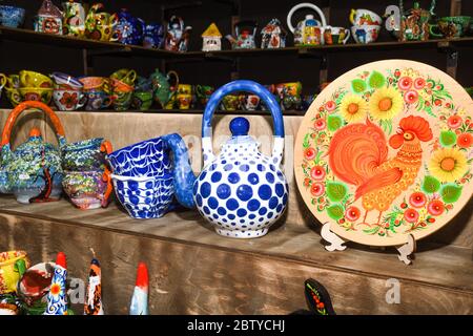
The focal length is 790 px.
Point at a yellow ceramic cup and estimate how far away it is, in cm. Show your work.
Location: (35, 80)
Edge pixels: (20, 77), (52, 83)
Span in the image = √((52 - 20)² + (83 - 77)²) = 33 px
Real span ≈ 7.5 cm
Depth = focal length · real span / span in the image = 790 · 7.5 / 33 = 179.5 cm
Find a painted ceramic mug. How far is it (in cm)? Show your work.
Location: (87, 188)
Edge pixels: (62, 183), (110, 192)
Span in the image = √((110 - 62)² + (192 - 183)²) = 49 px
Real span ≈ 9.3 cm
Depth = focal length · real span / span in the image = 790 · 9.3 / 49 = 149.9 cm
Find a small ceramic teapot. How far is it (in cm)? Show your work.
Location: (241, 171)
Edge pixels: (241, 236), (243, 81)
Span in the image = √((243 - 241)² + (236 - 81)²) = 155 px
Real span ≈ 25.0 cm
Depth = focal length · real span / span in the image = 790 · 25.0 / 155 = 127.4 cm
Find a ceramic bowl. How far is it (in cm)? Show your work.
Location: (142, 159)
Edge pixels: (109, 164), (168, 154)
Span in the image = √((168 - 109)² + (164 - 154)²) = 60 px
Real span ≈ 10.4 cm
Depth = focal length · real span / span in the image = 790 · 10.4 / 60 = 136.9 cm
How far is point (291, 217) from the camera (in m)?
1.393
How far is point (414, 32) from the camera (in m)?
2.322
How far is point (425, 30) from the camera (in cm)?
231.5
